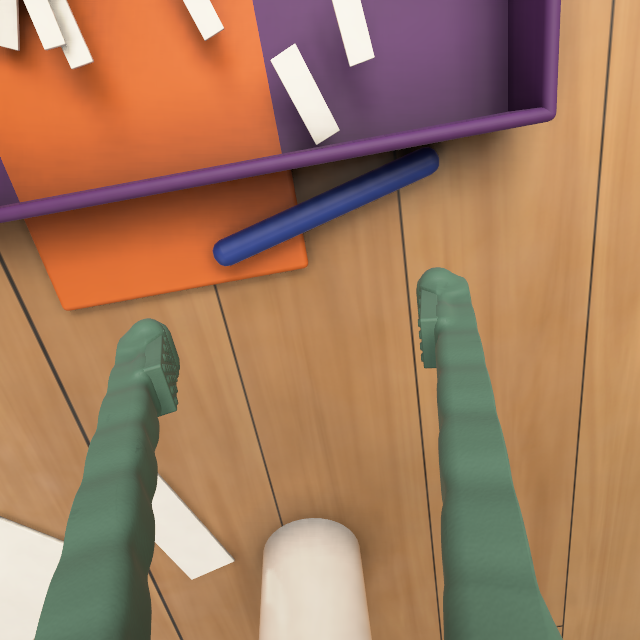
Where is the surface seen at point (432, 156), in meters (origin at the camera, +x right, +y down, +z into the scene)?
(0.071, -0.103, 0.272)

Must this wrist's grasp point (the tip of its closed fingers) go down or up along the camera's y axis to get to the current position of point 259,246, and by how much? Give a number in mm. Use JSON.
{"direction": "up", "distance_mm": 48}

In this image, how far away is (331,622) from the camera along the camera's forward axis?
32.4 centimetres

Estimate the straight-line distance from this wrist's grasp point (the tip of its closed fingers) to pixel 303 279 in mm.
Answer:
147

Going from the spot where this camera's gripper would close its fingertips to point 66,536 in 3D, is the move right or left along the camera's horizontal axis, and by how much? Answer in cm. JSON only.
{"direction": "left", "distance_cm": 3.6}

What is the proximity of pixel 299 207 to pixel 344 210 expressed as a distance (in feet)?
0.095

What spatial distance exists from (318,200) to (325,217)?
1.1 centimetres

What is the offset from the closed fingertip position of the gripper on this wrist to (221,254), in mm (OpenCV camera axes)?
(-53, -42, 103)

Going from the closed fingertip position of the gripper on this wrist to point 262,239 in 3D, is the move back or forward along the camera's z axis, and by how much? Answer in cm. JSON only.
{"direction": "forward", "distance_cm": 10.3}

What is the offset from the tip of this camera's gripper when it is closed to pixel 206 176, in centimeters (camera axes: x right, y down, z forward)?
(-5.3, -7.9, 6.4)

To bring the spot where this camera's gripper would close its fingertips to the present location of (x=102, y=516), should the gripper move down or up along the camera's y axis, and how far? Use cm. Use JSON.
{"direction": "down", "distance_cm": 3.7}

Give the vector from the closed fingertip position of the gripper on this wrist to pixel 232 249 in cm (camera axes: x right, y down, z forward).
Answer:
(-4.6, -4.5, 10.2)

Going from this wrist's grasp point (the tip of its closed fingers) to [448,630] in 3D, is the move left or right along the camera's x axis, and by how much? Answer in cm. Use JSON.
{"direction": "right", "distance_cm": 2.6}

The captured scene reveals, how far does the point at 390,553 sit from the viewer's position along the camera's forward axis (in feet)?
1.418

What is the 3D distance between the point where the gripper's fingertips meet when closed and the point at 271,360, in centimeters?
17.3

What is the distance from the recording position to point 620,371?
36.3 cm

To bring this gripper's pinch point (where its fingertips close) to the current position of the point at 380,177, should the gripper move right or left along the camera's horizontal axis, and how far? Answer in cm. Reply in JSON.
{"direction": "right", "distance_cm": 4.8}

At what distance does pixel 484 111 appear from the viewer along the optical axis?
0.272 m

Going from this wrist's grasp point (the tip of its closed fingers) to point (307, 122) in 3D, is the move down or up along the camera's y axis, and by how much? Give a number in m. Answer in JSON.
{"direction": "up", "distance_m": 0.112}

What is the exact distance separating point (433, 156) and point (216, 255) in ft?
0.498
